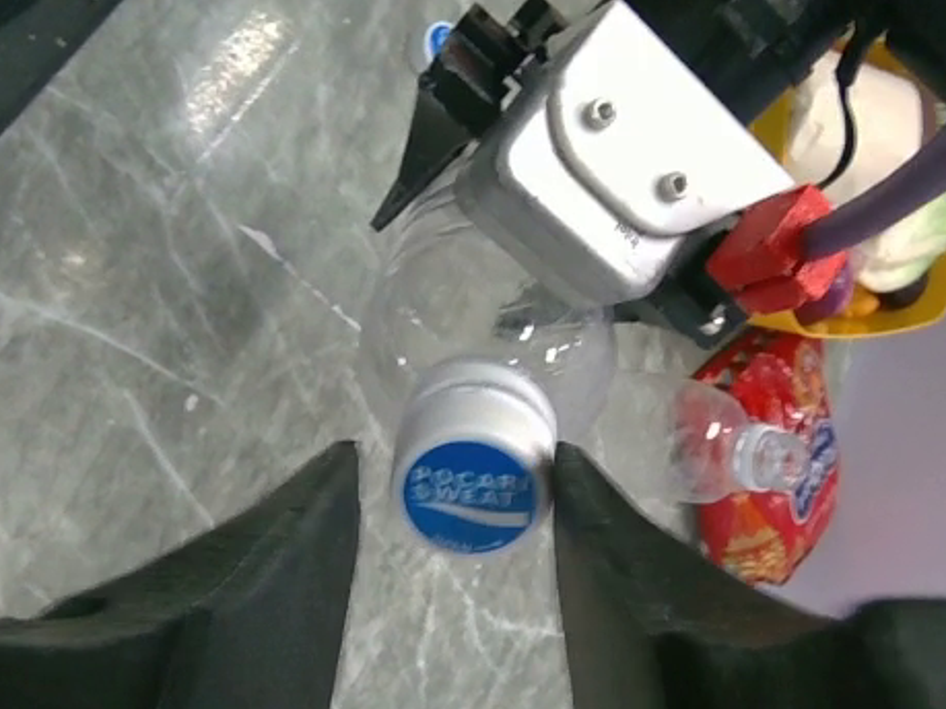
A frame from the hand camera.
Compute the lateral displacement of the whitish bottle cap at <477, 437> from the center of the fingertips. Report lengths in meters.
=> right: 0.005 m
Find the distance between the whitish bottle cap at <477, 437> and the camera. Report lengths in meters.
=> 0.143 m
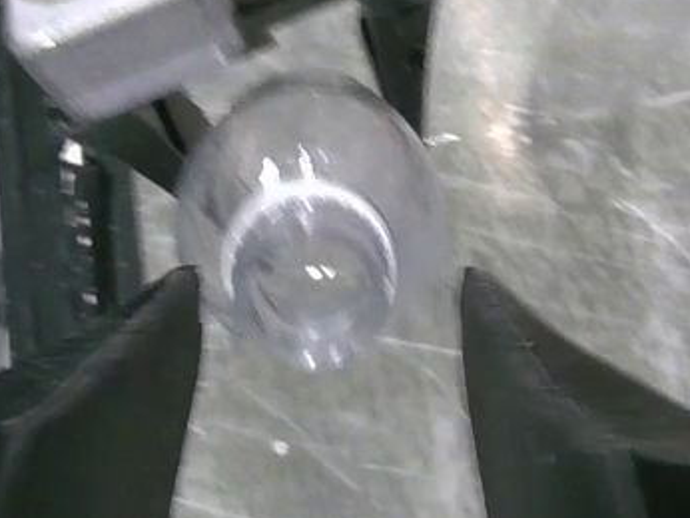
Compute the lateral displacement of the bottle at <312, 230> from the center of the fingertips. Report lengths in meters.
=> left: 0.003 m
Find the distance between the bottle at <312, 230> and the camera. Report lengths in meters.
=> 0.143 m
